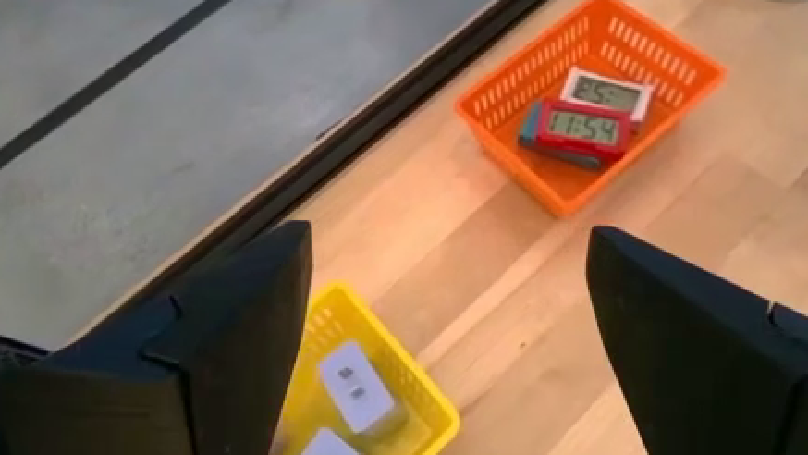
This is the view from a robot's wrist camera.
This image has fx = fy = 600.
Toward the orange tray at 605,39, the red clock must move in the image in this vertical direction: up.
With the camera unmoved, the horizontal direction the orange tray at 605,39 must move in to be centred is left.
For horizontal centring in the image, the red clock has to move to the left.
